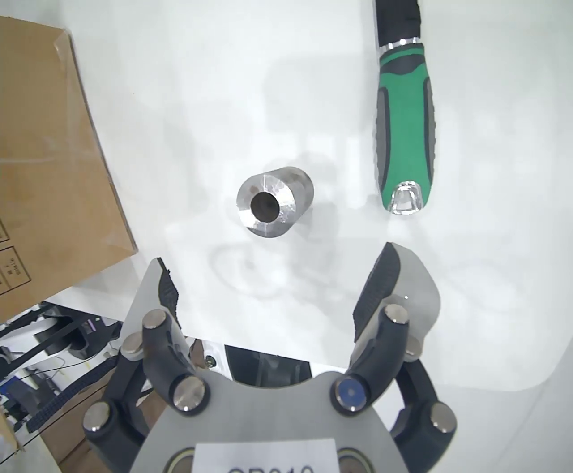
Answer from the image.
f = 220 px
(1) Say whether the spot at <235, 149> is located less than 100 mm from the camera that shot this. Yes or no?
Solution: no
(2) Find the real distance, not the image one, between the spot at <387, 381> and the spot at <328, 384>. [millimetres]
Solution: approx. 18 mm
(3) What's the distance from my viewpoint to the spot at <440, 166>? [millimetres]
Solution: approx. 133 mm
